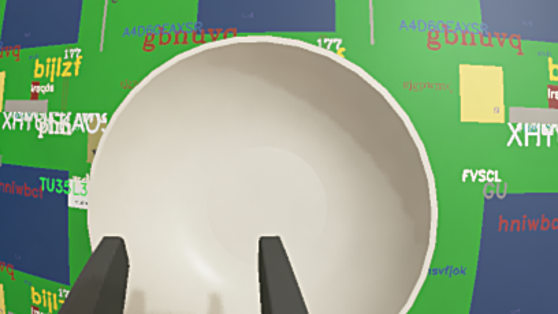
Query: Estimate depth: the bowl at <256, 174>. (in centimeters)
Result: In this image, the depth of the bowl at <256, 174> is roughly 24.5 cm.
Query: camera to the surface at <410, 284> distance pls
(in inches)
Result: The surface at <410, 284> sits 7.3 in from the camera.
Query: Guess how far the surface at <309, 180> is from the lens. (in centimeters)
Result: The range from the camera to the surface at <309, 180> is 24.1 cm.
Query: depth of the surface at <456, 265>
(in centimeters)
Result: Measured from the camera, the surface at <456, 265> is 23.3 cm away.
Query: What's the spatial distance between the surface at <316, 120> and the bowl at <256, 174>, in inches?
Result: The estimated distance from the bowl at <256, 174> to the surface at <316, 120> is 1.9 in.
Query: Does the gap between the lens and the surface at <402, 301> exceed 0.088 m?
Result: yes
